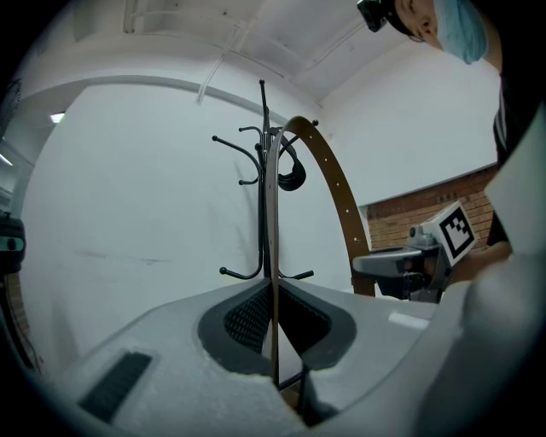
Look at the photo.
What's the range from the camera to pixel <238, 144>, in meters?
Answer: 0.726 meters or so.
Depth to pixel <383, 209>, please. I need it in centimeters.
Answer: 104.6 centimeters or so.
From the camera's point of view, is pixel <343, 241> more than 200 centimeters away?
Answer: No.
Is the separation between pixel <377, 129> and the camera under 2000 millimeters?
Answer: Yes.
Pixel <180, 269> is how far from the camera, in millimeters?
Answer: That's 453 millimeters.
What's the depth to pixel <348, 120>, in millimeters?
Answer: Roughly 1235 millimeters.
